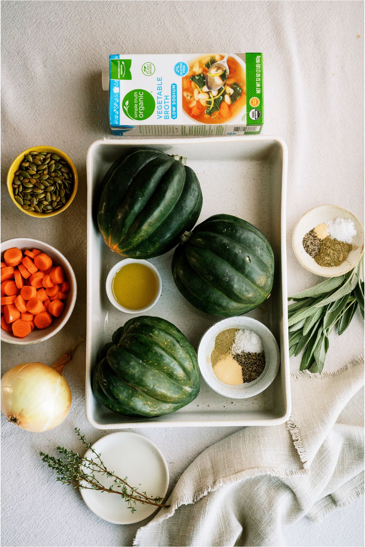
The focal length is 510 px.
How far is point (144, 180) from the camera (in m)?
0.59
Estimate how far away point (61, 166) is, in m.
0.68
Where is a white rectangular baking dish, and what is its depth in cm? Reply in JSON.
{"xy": [226, 192], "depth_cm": 68.6}
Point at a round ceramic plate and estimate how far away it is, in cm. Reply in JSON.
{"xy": [137, 473], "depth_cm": 70.5}
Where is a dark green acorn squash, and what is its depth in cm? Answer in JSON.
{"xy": [147, 203], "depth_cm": 59.5}
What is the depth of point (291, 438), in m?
0.70
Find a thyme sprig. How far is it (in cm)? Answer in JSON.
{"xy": [87, 473], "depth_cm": 70.3}
